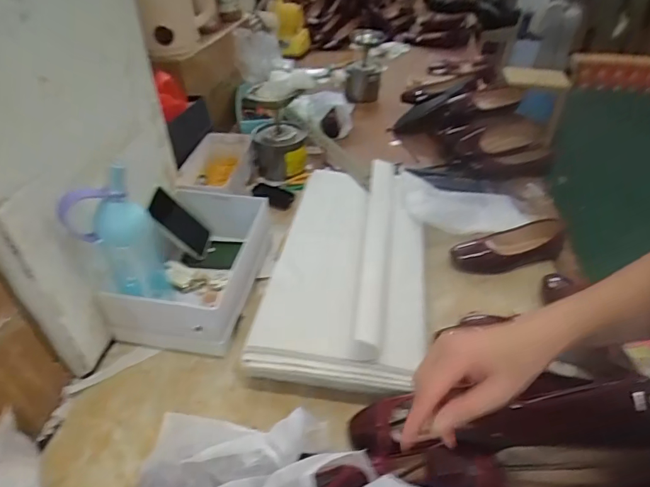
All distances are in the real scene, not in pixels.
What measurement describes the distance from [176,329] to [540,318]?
552 millimetres

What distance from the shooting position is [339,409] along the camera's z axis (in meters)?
0.658

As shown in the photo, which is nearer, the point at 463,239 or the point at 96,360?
the point at 96,360

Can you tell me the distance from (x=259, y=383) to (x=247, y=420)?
5.8cm

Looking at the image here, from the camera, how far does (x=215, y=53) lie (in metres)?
1.142

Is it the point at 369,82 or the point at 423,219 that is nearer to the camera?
the point at 423,219

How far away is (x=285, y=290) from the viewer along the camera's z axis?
85.0cm

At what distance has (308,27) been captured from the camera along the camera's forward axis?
70.53 inches

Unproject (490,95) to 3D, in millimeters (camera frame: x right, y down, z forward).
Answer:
(454, -406, 1174)

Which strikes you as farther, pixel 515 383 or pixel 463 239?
pixel 463 239

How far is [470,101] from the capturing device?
3.891 ft

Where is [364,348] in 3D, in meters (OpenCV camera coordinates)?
(0.058, 0.154, 0.630)

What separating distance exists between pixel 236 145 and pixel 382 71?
66.8 centimetres

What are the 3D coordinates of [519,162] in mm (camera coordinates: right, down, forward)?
(528, -221, 1166)

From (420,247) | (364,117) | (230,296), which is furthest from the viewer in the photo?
(364,117)

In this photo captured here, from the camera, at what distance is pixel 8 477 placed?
1.591 ft

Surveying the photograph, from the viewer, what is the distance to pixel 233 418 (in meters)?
0.657

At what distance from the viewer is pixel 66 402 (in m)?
0.661

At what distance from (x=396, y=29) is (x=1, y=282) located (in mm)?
1808

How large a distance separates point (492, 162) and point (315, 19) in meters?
1.103

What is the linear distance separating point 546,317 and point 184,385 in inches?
21.46

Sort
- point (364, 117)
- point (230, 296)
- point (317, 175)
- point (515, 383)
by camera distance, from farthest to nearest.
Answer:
point (364, 117) → point (317, 175) → point (230, 296) → point (515, 383)

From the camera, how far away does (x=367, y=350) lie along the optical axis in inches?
24.96
